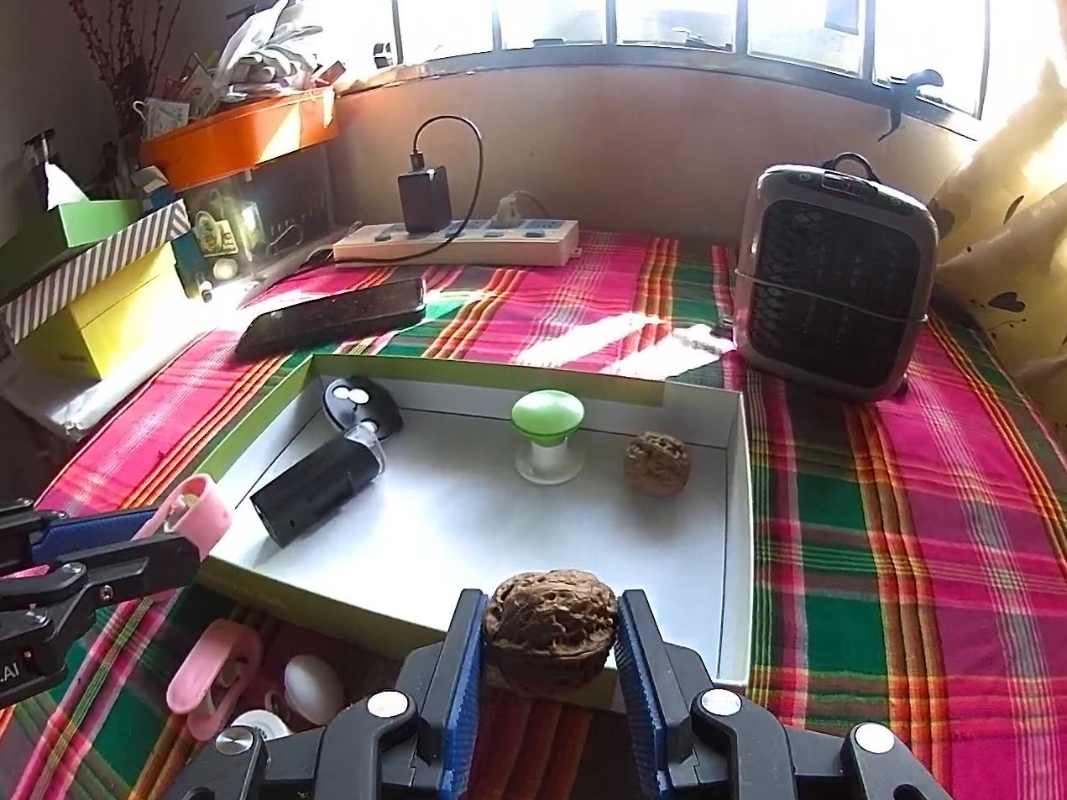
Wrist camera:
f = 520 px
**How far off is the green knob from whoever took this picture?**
Approximately 0.221m

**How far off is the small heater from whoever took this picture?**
Approximately 0.241m

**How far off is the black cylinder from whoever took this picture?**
Approximately 0.216m

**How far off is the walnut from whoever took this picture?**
Approximately 0.219m

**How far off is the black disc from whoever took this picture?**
Approximately 0.265m

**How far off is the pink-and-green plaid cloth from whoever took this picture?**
Approximately 0.199m

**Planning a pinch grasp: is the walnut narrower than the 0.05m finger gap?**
Yes

